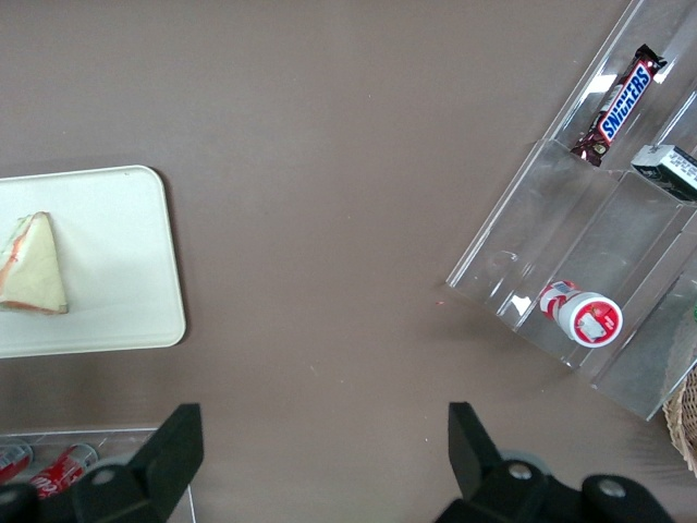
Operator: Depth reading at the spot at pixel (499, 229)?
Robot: Somewhere near 0.570 m.
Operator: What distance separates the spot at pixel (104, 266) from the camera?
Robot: 0.611 m or so.
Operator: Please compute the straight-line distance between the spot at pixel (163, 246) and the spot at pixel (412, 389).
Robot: ~0.402 m
